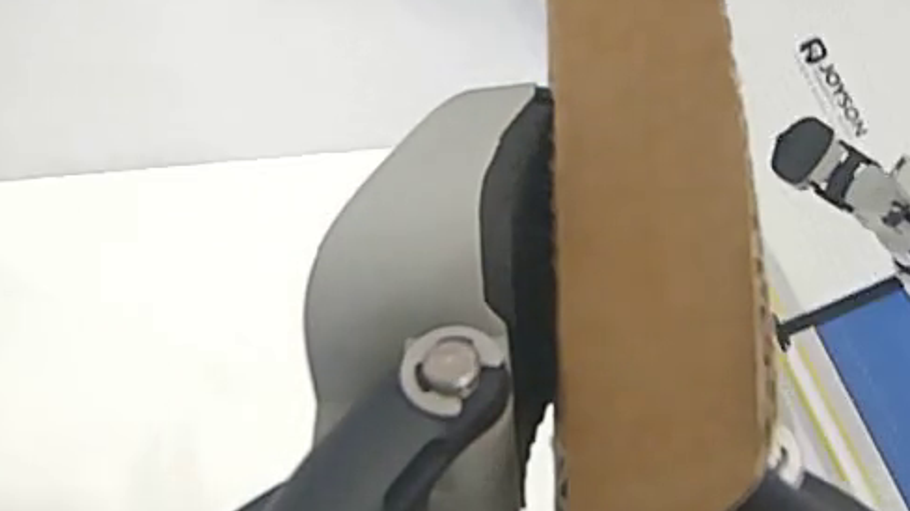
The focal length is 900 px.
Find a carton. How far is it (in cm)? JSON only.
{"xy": [640, 97], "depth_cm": 10.7}
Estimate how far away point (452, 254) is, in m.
0.10
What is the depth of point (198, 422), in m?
0.34
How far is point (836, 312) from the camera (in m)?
3.39
